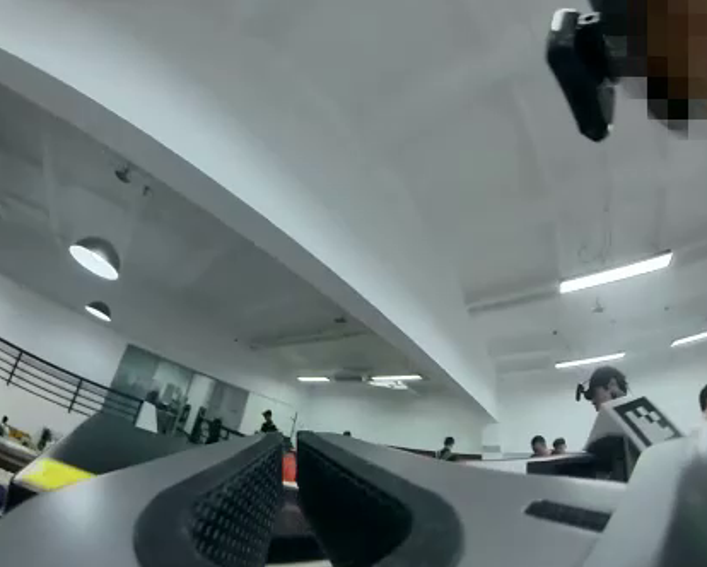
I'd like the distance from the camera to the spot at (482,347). approximately 160.1 inches
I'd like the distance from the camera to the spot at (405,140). approximately 89.3 inches
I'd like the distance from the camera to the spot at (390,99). approximately 77.9 inches
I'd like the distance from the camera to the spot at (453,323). approximately 118.0 inches
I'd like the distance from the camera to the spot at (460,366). approximately 115.3 inches
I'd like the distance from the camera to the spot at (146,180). approximately 78.0 inches
